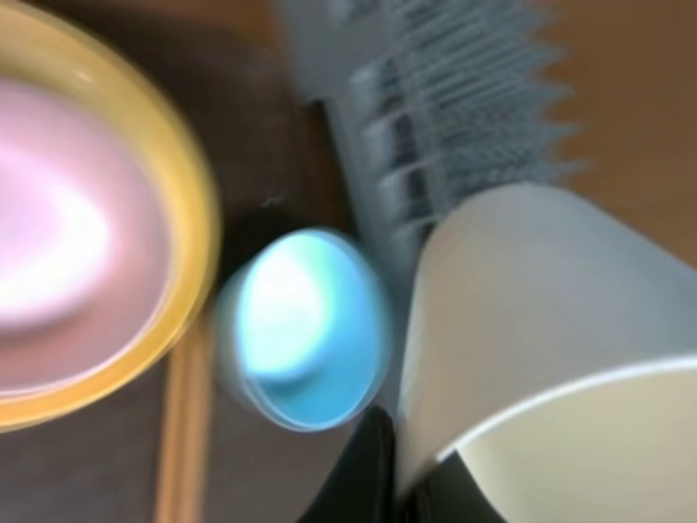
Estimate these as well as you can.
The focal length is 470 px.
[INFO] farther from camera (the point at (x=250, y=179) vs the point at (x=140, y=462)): The point at (x=250, y=179)
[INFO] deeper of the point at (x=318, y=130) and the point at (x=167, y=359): The point at (x=318, y=130)
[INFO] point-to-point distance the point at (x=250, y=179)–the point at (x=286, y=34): 0.13 meters
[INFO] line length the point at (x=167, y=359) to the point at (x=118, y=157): 0.11 meters
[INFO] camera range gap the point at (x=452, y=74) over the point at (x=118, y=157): 0.25 meters
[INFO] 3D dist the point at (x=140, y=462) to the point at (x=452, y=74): 0.47 meters
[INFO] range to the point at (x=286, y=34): 0.37 meters
